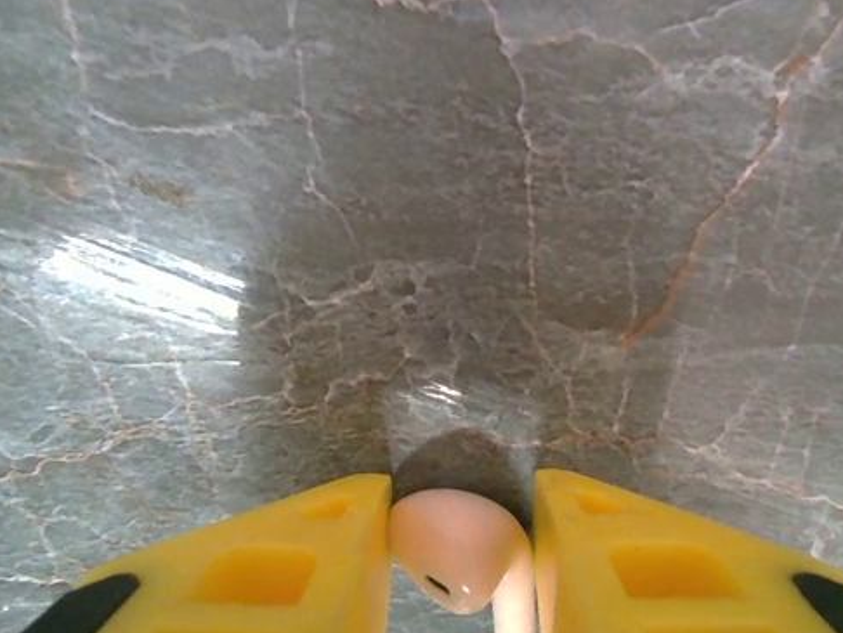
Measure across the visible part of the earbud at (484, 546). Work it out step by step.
Actual size ~ 1.5 cm
Opposite edges: (441, 605), (509, 513)
Size in the image = sqrt((509 - 441)**2 + (605 - 513)**2) = 114 px
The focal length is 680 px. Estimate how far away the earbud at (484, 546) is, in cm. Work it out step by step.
Distance from the camera = focal length * actual size / size in the image = 680 * 1.5 / 114 = 8.9 cm
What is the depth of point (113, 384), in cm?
8.4
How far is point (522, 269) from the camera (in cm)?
7.8
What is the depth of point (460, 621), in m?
0.103
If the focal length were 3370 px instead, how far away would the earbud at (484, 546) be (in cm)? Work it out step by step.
Distance from the camera = focal length * actual size / size in the image = 3370 * 1.5 / 114 = 44.3 cm
